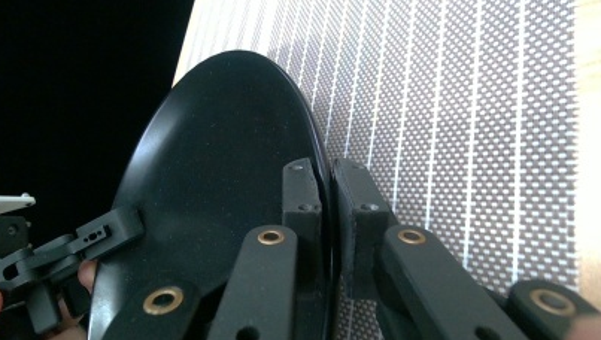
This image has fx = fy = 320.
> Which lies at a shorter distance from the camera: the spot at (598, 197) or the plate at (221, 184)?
spot at (598, 197)
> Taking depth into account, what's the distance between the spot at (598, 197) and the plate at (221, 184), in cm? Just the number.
16.4
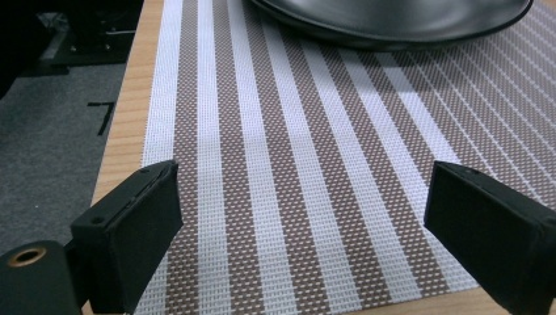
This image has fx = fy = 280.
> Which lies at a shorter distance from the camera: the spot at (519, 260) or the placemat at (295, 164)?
spot at (519, 260)
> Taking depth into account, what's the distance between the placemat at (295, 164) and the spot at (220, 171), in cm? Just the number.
3.5
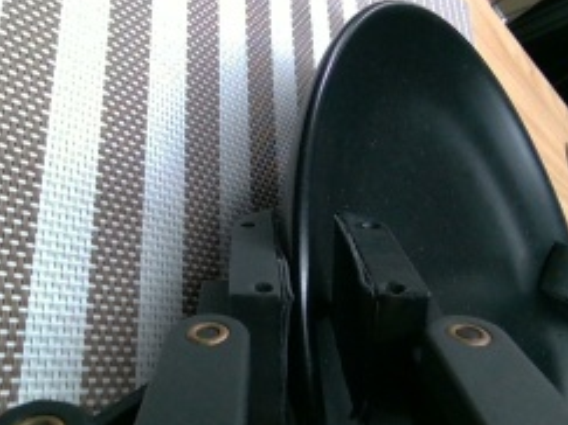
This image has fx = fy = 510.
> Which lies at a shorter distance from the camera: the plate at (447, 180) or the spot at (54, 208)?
spot at (54, 208)
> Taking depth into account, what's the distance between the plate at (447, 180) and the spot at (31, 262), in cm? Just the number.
17.0
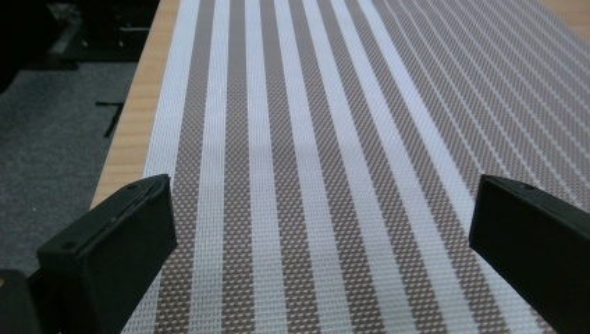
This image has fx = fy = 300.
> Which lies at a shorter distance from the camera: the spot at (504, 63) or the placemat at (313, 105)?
placemat at (313, 105)
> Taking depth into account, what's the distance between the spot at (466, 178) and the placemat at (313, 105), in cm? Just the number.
8.7
